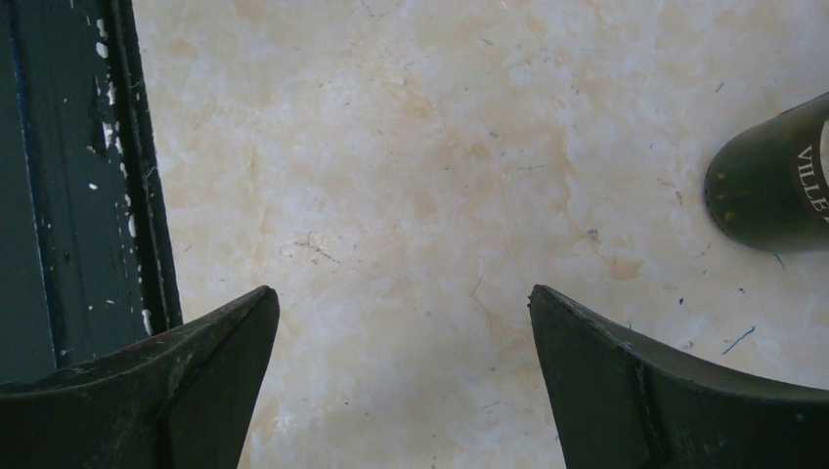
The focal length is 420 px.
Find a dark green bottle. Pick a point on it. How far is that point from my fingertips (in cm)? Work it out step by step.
Where the fingertips would meet: pixel (403, 296), depth ≈ 14.9 cm
Dark green bottle: pixel (766, 188), depth ≈ 19.7 cm
Ahead = object depth − fingertip depth = 19.7 − 14.9 = 4.8 cm
Right of the fingertips ≈ 17.0 cm
Down from the fingertips ≈ -4.4 cm
Total distance = √(ahead² + right² + down²) = √(4.8² + 17.0² + (-4.4)²) = 18.2 cm
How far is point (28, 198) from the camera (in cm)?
27.8
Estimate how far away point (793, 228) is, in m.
0.195
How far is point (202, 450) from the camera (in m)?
0.094
